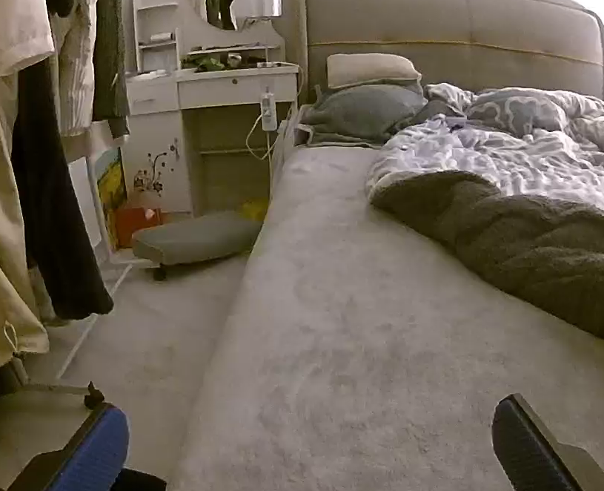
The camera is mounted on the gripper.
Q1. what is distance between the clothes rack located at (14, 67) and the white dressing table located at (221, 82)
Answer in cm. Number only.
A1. 118.3

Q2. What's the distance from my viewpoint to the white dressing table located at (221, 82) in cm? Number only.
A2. 172.0

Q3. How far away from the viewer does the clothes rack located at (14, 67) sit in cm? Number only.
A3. 60.1

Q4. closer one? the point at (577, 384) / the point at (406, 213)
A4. point at (577, 384)

